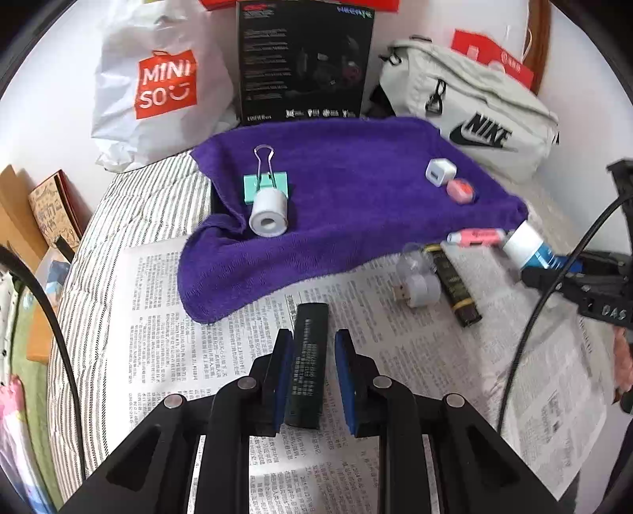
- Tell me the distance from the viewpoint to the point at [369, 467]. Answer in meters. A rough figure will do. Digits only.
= 0.10
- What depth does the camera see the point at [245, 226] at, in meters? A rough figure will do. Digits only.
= 0.18
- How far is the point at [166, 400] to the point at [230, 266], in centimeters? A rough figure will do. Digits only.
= 9
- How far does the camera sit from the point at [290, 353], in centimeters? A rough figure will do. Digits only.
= 11
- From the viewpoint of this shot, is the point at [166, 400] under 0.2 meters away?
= yes
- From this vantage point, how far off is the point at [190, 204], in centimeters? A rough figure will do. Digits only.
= 23
